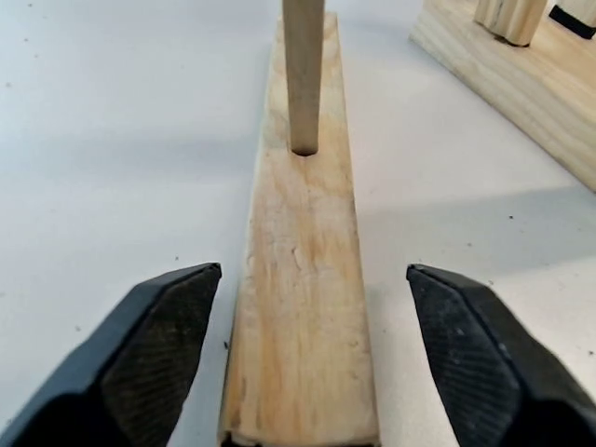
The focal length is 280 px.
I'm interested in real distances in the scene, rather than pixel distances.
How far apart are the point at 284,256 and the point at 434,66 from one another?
0.207 metres

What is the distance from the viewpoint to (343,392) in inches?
2.53

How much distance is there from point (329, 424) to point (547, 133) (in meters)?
0.195

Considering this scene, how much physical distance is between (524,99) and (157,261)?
0.701 ft

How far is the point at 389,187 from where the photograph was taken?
13.5 centimetres

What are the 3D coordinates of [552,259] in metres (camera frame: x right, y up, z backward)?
(0.108, -0.006, -0.124)

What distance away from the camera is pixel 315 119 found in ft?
0.305

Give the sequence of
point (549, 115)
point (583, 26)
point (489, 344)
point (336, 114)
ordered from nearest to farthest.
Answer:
1. point (489, 344)
2. point (336, 114)
3. point (549, 115)
4. point (583, 26)

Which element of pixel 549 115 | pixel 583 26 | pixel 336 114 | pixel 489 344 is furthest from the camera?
pixel 583 26

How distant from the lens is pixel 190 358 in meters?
0.077

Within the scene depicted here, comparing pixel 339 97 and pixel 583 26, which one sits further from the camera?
pixel 583 26

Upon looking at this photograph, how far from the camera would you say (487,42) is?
0.174 metres

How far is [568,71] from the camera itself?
16.9cm

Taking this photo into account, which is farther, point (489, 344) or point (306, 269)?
point (306, 269)

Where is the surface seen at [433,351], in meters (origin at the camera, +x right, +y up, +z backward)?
(0.035, -0.030, -0.080)

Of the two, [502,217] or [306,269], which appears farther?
[502,217]

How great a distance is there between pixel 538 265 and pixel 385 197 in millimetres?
71

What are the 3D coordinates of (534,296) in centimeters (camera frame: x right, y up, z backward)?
(9.0, -2.0, -11.3)

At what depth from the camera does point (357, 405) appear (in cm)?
6.3

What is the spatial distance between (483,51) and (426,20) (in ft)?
0.170

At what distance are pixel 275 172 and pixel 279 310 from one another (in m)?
0.049

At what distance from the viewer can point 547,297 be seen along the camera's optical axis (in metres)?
0.113

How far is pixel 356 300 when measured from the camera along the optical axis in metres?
0.076
